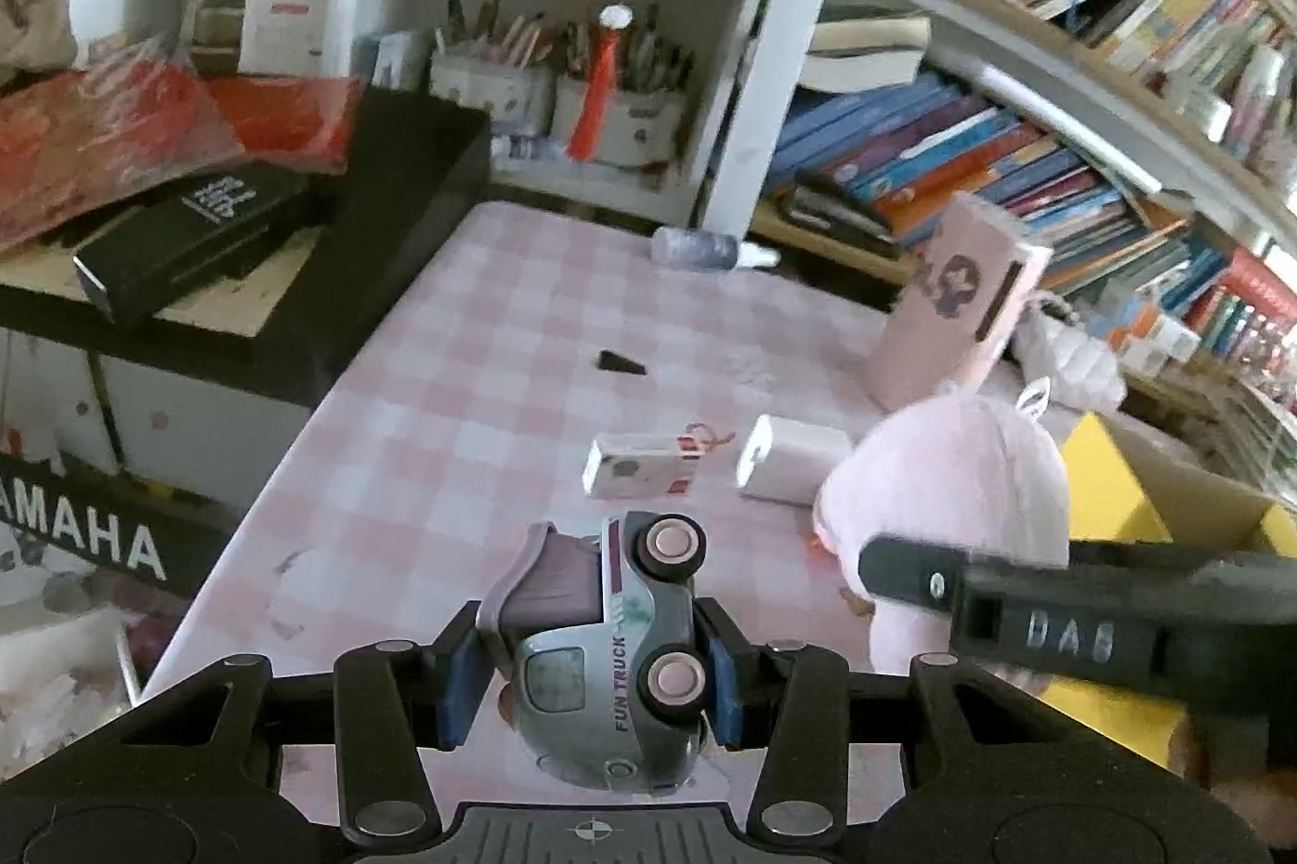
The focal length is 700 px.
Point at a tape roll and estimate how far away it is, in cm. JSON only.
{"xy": [787, 458], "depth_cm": 35.0}
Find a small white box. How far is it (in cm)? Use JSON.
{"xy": [281, 9], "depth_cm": 57.1}
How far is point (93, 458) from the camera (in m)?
0.955
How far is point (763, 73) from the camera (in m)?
0.498
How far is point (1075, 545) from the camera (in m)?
0.192
